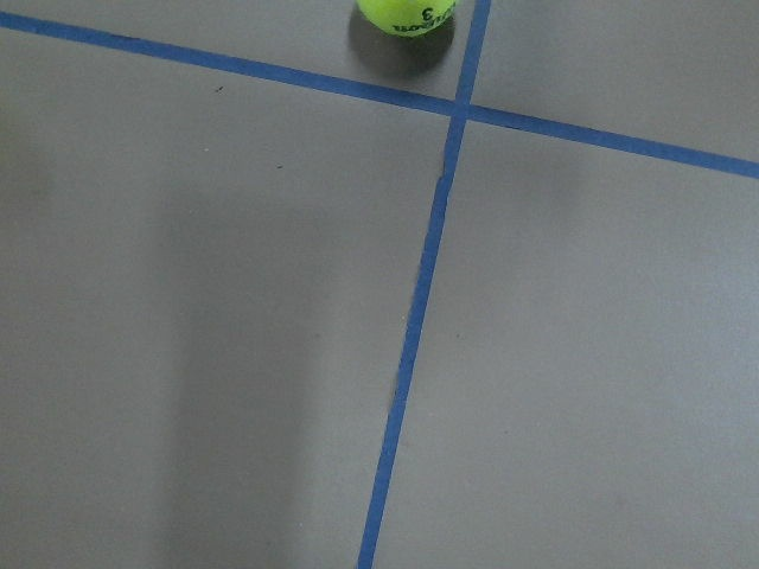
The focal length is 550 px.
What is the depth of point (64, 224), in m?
0.368
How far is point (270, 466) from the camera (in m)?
0.372
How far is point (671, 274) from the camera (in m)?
0.364
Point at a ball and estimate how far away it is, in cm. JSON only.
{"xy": [409, 18], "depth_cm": 31.6}
